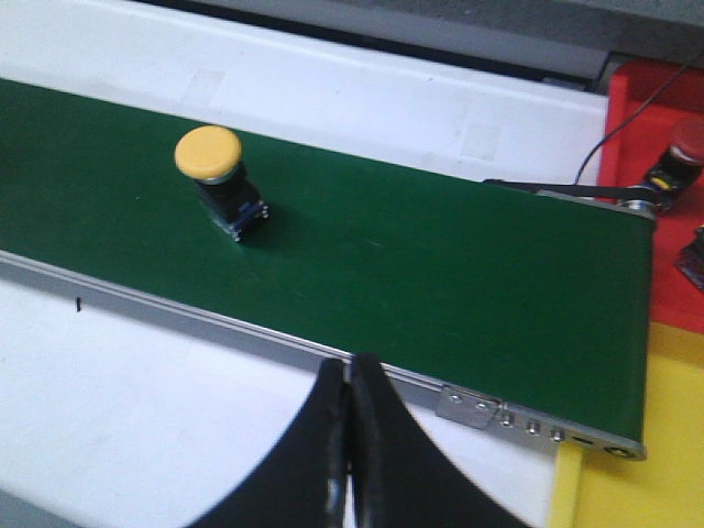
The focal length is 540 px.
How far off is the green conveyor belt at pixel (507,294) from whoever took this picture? The camera is 0.340 m from the green conveyor belt at pixel (507,294).
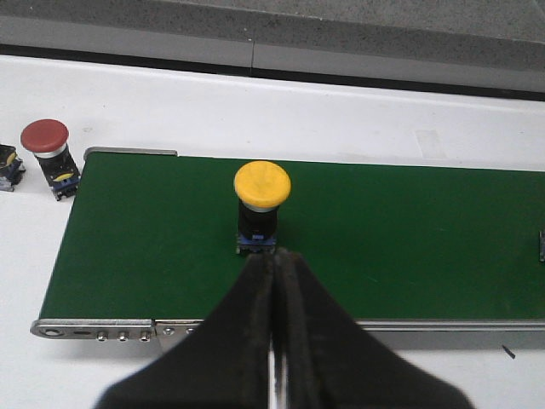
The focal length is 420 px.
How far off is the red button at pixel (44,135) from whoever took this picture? The camera is 0.365 m from the red button at pixel (44,135).
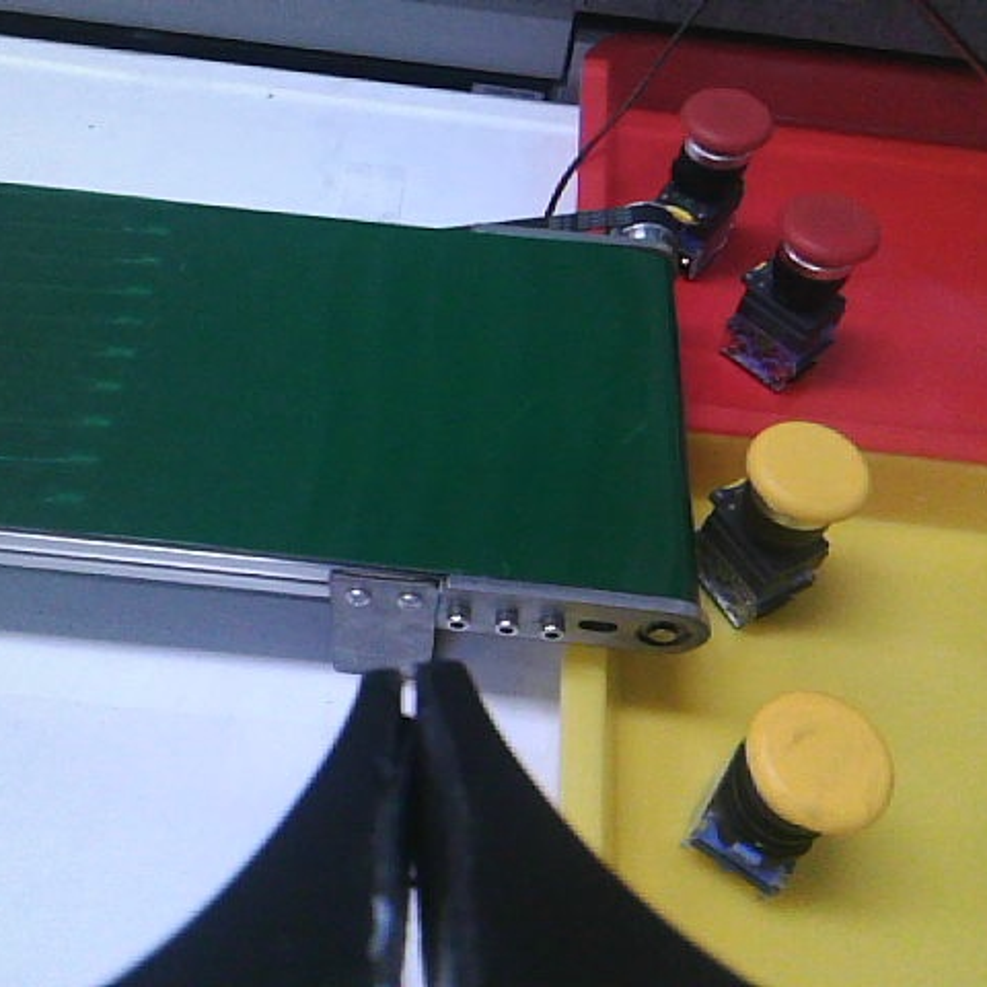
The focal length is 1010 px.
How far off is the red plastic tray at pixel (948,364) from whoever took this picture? The camera is 0.448 m from the red plastic tray at pixel (948,364).
